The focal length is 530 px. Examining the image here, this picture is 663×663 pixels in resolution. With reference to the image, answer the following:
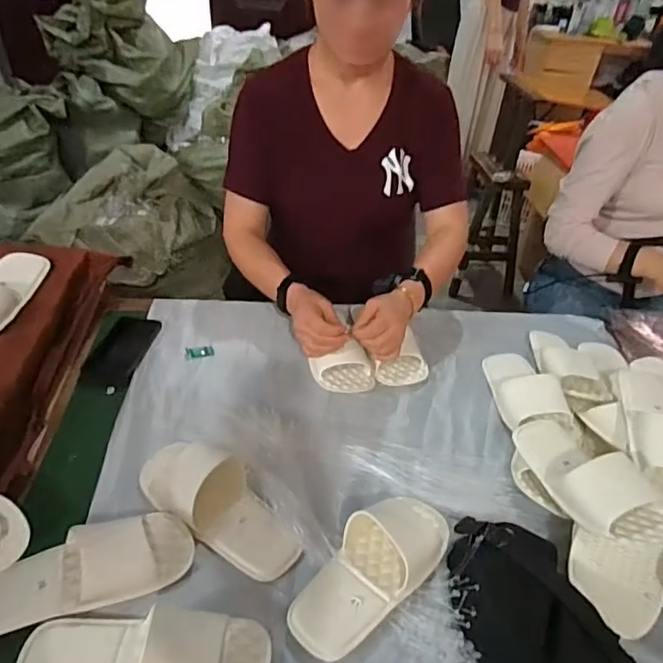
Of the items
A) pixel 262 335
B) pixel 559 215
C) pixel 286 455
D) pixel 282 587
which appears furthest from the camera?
pixel 559 215

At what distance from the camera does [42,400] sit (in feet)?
2.288

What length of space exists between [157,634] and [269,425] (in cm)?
31.3

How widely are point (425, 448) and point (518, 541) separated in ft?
0.663

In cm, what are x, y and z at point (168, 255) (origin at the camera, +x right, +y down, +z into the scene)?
(-50.3, -22.9, 165.0)

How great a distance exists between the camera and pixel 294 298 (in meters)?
0.860

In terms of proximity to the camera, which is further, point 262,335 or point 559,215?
point 559,215

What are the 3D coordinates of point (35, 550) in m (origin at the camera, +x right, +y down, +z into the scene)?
(-0.322, 0.239, 0.552)

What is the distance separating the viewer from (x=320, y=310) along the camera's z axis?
32.14 inches

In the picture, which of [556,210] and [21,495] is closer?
[21,495]

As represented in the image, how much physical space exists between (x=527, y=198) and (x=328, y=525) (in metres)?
2.232

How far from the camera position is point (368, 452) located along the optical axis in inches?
28.58

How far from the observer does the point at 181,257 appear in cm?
168.7

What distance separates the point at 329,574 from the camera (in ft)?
1.825

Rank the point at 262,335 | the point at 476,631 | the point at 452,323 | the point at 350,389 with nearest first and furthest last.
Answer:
the point at 476,631
the point at 350,389
the point at 262,335
the point at 452,323

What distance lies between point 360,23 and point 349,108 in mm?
150

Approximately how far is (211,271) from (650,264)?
1.246 meters

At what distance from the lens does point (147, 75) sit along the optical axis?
2.340 metres

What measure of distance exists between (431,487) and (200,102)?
2.387 meters

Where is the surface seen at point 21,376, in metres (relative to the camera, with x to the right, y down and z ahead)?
(-0.396, 0.059, 0.670)

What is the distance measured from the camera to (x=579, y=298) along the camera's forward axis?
1.281 m

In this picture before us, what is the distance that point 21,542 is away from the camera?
49.8 cm
